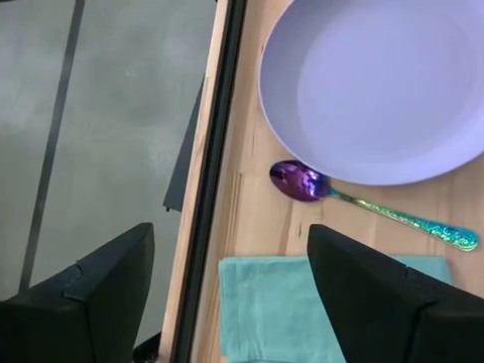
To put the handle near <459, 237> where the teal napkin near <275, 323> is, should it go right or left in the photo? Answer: left
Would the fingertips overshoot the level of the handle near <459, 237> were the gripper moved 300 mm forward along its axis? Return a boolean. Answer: True
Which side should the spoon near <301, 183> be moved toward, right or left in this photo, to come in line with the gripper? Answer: left
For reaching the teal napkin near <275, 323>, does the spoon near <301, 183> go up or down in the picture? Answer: down
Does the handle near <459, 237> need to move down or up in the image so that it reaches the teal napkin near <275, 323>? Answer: down
